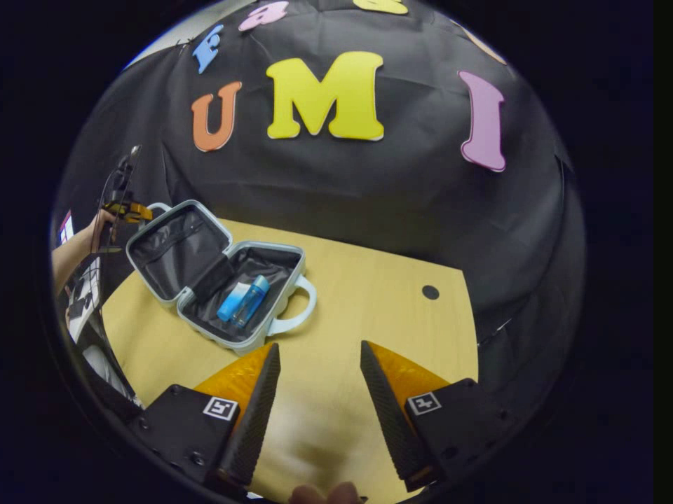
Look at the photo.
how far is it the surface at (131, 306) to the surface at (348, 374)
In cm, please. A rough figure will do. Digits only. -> 65
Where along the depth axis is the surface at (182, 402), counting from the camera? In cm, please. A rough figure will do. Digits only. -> 6
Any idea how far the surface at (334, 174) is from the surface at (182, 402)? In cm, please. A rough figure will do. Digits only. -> 71
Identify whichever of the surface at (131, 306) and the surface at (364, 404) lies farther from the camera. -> surface at (131, 306)
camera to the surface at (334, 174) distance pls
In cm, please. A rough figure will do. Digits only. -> 67
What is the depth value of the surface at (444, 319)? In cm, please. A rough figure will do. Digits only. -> 51
